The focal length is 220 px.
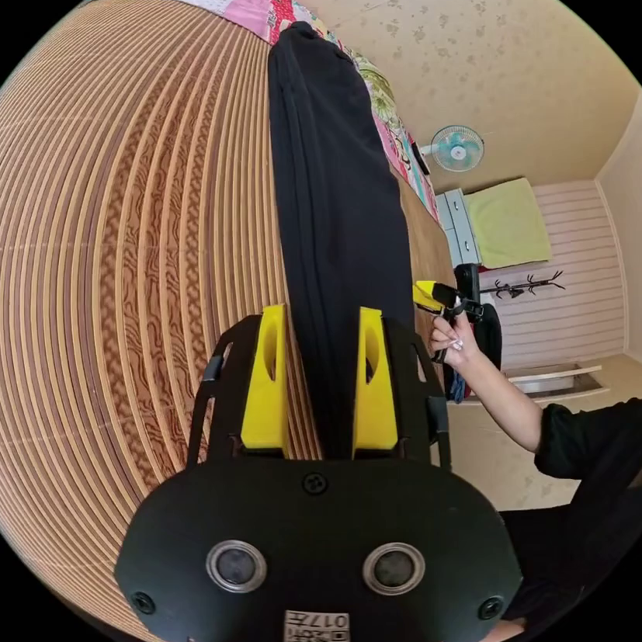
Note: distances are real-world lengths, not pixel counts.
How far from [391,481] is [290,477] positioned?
26 mm

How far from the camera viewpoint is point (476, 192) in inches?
79.92

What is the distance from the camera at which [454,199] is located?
2070mm

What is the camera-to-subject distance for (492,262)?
2096mm

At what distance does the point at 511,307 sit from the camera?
7.297ft

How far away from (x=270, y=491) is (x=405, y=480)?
3.5 centimetres

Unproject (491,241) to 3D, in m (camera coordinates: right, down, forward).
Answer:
(2.040, -0.934, 2.054)

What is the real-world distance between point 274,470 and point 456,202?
2945 millimetres

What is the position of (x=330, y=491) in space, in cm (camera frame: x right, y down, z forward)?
(0.2, 4.3, 4.6)

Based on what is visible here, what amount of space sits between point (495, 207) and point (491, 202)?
89 mm

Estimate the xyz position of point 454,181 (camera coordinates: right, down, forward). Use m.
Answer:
(1.551, -1.613, 1.952)

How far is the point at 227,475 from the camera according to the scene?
0.157 ft

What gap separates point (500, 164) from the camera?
146.8cm

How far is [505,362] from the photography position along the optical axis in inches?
92.25

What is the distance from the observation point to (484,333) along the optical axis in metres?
0.669

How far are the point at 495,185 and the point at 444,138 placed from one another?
165.5cm

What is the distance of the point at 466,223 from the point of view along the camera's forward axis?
2039 mm
